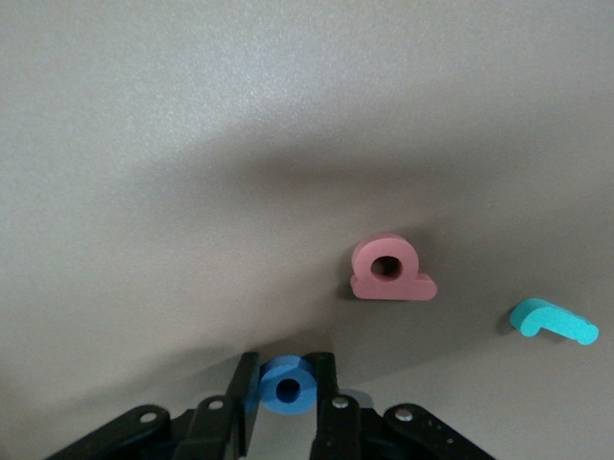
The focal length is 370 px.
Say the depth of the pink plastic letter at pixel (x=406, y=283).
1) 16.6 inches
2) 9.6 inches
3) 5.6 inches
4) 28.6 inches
3)
